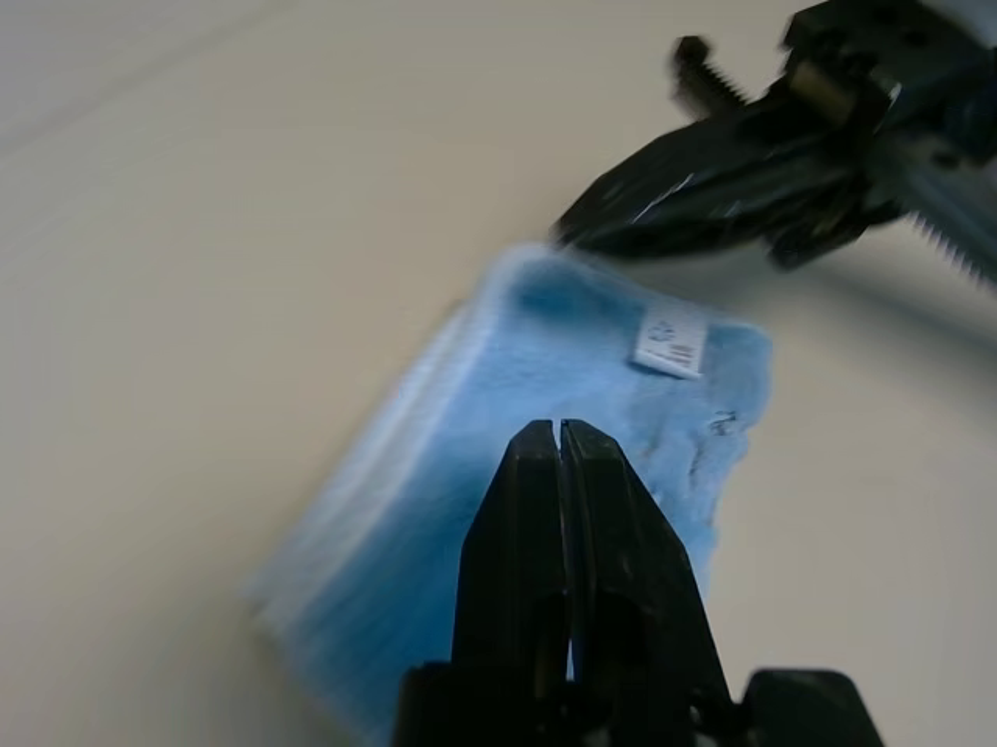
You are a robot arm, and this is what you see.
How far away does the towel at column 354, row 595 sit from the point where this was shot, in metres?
0.170 metres.
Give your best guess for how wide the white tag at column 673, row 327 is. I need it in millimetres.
Probably around 25 millimetres.
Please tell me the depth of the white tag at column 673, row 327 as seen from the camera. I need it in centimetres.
Estimated at 23.2 centimetres.
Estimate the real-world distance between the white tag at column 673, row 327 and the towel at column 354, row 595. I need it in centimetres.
Around 14.6 centimetres.
